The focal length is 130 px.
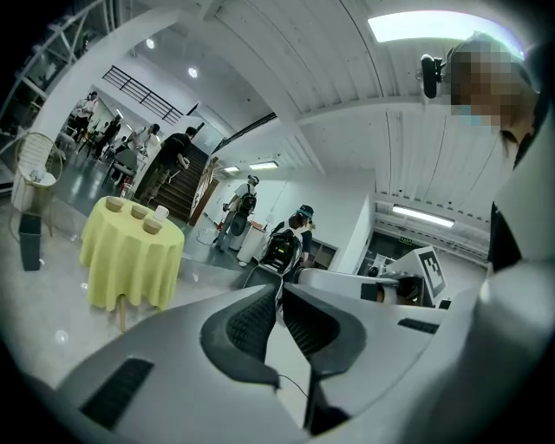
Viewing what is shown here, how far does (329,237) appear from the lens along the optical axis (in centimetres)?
199.1

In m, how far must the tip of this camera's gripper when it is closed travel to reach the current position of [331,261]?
1.89

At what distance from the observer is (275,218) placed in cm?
292.9

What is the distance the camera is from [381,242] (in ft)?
11.33

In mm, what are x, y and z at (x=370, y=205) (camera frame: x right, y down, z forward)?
(1834, -329, 2248)

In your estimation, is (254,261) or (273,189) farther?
(273,189)

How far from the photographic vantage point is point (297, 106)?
5.137 ft

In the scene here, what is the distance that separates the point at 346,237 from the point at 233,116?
24.902ft

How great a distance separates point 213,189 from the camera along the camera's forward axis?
2927mm

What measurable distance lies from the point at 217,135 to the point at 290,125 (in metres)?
6.86

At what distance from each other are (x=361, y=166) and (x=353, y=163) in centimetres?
15.0

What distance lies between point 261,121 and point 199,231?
3.42 metres

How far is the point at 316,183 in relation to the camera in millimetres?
2619

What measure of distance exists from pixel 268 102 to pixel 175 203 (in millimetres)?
2978

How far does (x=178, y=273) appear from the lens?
128.3cm

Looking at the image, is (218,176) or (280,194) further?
(218,176)

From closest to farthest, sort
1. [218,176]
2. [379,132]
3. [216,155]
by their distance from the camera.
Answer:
1. [379,132]
2. [216,155]
3. [218,176]

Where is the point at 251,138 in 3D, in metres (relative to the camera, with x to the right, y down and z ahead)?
(-0.590, -1.959, 2.743)

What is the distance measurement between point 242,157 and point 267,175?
110.3 centimetres

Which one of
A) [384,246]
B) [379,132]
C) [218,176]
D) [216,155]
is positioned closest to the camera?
[379,132]

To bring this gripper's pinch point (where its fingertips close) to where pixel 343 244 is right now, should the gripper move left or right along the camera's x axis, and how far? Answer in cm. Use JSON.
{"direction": "right", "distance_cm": 97.8}

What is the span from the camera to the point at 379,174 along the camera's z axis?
1952 millimetres

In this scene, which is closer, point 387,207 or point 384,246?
point 387,207

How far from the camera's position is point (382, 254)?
130.77 inches

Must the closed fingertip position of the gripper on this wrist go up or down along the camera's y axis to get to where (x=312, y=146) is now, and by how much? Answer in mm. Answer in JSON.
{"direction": "up", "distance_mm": 1355}

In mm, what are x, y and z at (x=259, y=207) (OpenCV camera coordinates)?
(-464, -377, 3454)

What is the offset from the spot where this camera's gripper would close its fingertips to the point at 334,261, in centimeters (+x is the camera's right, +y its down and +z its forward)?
(81.1, 51.6, 164.2)
